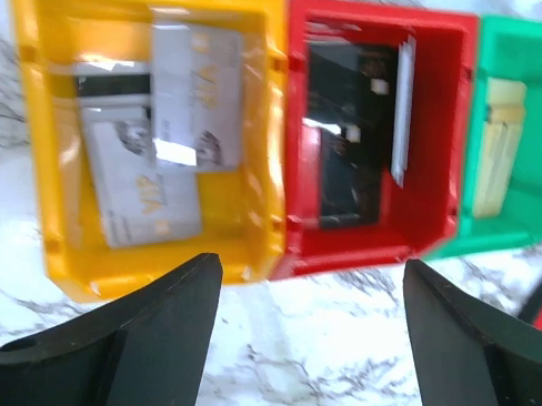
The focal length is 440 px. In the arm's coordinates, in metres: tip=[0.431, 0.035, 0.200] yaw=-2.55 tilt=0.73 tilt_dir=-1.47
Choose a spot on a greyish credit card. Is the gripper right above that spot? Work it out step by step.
Greyish credit card: at (147, 206)
Going straight down, the gripper lands at: (222, 187)
Gap right in the picture ≈ -0.050 m
Gap up in the picture ≈ -0.008 m
Picture right, in the arm's axes = (cos(yaw), sin(yaw)) = (cos(-2.55), sin(-2.55)) = (-0.830, -0.558)
Picture up, in the arm's axes = (-sin(yaw), cos(yaw)) = (0.558, -0.830)
Move = gap right * picture right + gap up * picture up = -0.050 * (-0.830, -0.558) + (-0.008) * (0.558, -0.830) = (0.037, 0.035) m
Target = tip + move = (0.431, 0.035) + (0.037, 0.035) = (0.468, 0.070) m
Distance to move = sqrt(0.037^2 + 0.035^2) = 0.051 m
Lined up (within 0.02 m)? 0.051 >= 0.02, so no
